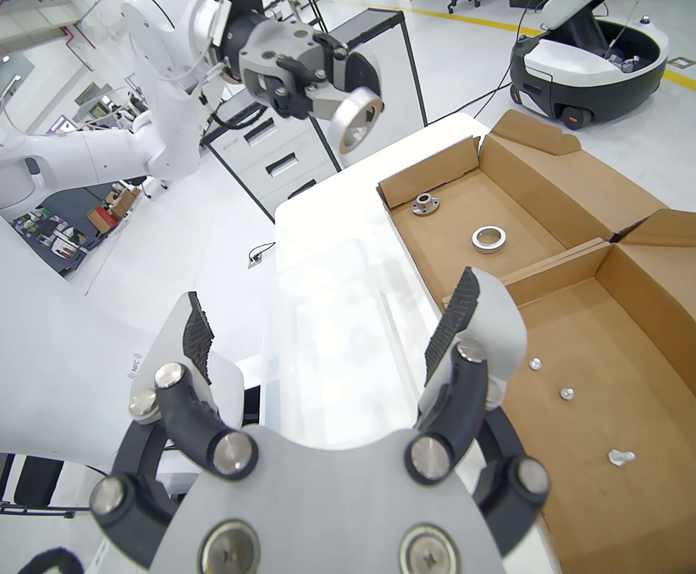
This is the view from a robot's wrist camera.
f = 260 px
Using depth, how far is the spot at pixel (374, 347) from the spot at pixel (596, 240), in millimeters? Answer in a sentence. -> The straight-line distance between the spot at pixel (374, 347) and the spot at pixel (596, 240) is 328 millimetres.
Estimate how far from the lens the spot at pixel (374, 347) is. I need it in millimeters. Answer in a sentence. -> The depth at the spot at pixel (374, 347) is 419 millimetres.
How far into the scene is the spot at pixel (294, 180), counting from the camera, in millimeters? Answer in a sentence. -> The z-distance from the camera to the spot at pixel (294, 180) is 1096 millimetres.
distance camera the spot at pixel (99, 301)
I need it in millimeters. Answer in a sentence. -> The distance between the lens and the spot at pixel (99, 301) is 2810 millimetres.
